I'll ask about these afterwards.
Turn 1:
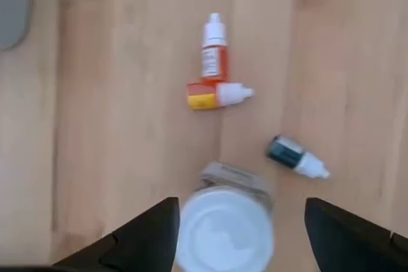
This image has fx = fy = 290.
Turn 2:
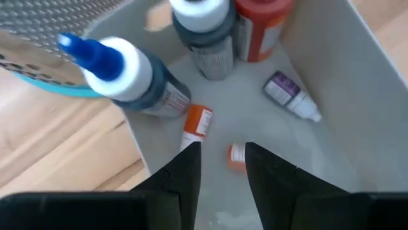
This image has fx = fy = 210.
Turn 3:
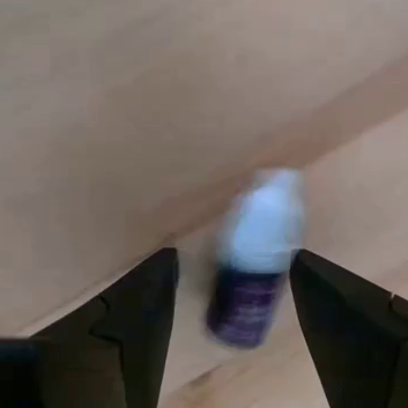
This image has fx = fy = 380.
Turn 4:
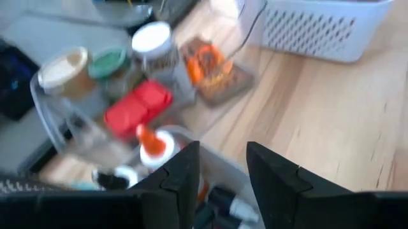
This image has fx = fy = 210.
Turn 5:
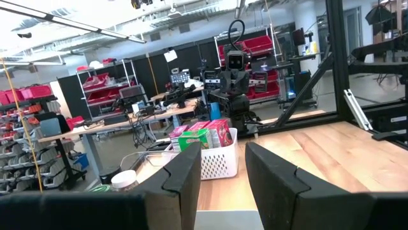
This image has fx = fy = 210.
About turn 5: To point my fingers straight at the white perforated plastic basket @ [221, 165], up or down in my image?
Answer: down
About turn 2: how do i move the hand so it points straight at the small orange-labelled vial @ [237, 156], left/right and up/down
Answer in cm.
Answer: right by 1.4 / down by 2.9
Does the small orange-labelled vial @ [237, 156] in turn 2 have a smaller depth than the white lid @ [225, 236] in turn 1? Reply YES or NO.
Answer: NO
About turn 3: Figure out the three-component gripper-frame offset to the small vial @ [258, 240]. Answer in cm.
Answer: right by 0.6 / up by 0.9 / forward by 0.0
